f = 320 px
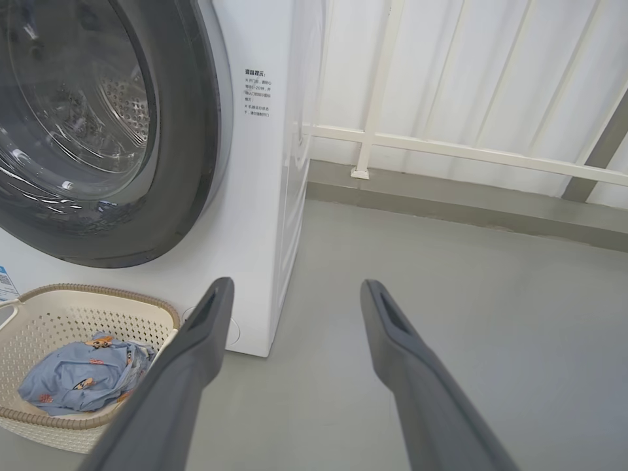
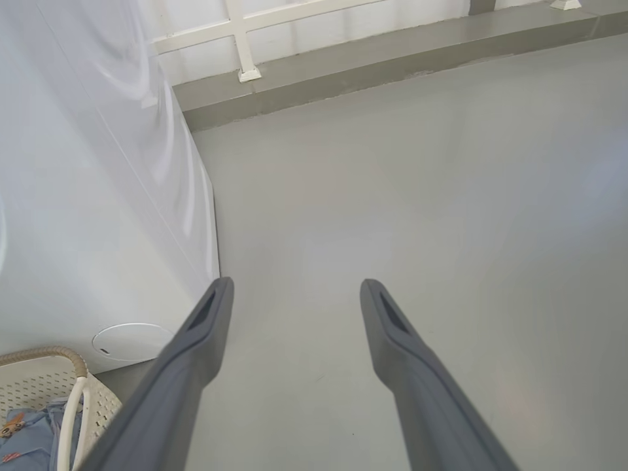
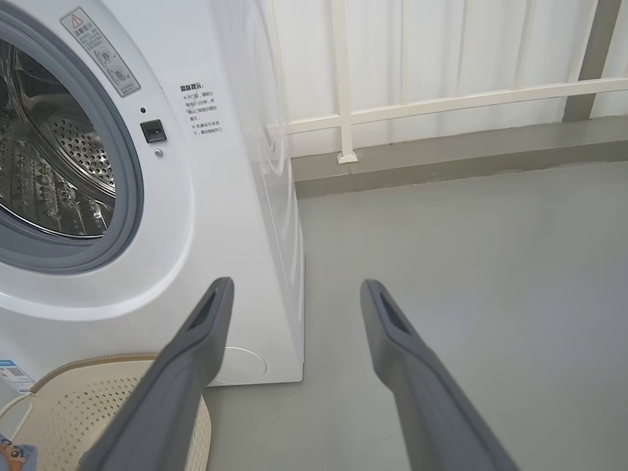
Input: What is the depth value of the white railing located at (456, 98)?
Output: roughly 105.6 cm
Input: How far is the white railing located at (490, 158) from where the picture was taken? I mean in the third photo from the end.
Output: roughly 112.4 cm
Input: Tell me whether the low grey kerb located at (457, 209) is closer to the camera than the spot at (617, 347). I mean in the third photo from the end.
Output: no
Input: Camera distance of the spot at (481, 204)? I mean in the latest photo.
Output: roughly 94.7 cm
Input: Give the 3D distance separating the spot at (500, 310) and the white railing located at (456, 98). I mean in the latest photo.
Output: roughly 72.4 cm
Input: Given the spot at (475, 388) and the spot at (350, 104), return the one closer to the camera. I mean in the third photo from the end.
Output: the spot at (475, 388)
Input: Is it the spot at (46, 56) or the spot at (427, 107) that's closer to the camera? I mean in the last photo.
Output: the spot at (46, 56)
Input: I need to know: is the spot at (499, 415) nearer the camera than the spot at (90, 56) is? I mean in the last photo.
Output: no
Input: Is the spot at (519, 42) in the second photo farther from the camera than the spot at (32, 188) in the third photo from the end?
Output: yes
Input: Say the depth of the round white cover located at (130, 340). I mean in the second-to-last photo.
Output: roughly 39.8 cm
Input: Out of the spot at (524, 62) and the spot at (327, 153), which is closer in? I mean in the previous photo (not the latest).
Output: the spot at (327, 153)
